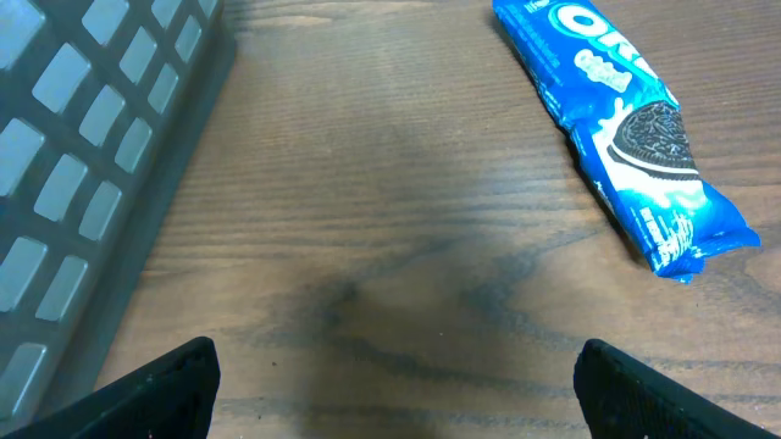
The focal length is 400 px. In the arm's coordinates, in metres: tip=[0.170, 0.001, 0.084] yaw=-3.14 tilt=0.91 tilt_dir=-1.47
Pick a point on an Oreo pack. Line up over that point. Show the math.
Oreo pack: at (608, 99)
Spot straight below the gripper: (416, 383)
Gap right in the picture: about 0.100 m
Gap up in the picture: about 0.131 m
Picture right, in the arm's axes = (cos(yaw), sin(yaw)) = (cos(-3.14), sin(-3.14)) = (-1.000, -0.002)
Picture up, in the arm's axes = (-sin(yaw), cos(yaw)) = (0.002, -1.000)
Move = gap right * picture right + gap up * picture up = 0.100 * (-1.000, -0.002) + 0.131 * (0.002, -1.000) = (-0.100, -0.131) m
Goal = tip + move = (0.170, 0.001) + (-0.100, -0.131) = (0.070, -0.130) m
Distance to move = sqrt((-0.100)^2 + (-0.131)^2) = 0.165 m
Lined up to begin with (within 0.02 m)? 0.165 >= 0.02, so no
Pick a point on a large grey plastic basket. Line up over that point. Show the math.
Large grey plastic basket: at (115, 65)
Spot straight below the gripper: (416, 383)
Gap right in the picture: about -0.123 m
Gap up in the picture: about 0.121 m
Picture right, in the arm's axes = (cos(yaw), sin(yaw)) = (cos(-3.14), sin(-3.14)) = (-1.000, -0.002)
Picture up, in the arm's axes = (-sin(yaw), cos(yaw)) = (0.002, -1.000)
Move = gap right * picture right + gap up * picture up = -0.123 * (-1.000, -0.002) + 0.121 * (0.002, -1.000) = (0.123, -0.121) m
Goal = tip + move = (0.170, 0.001) + (0.123, -0.121) = (0.293, -0.120) m
Distance to move = sqrt(0.123^2 + (-0.121)^2) = 0.173 m
Lined up to begin with (within 0.02 m)? 0.173 >= 0.02, so no
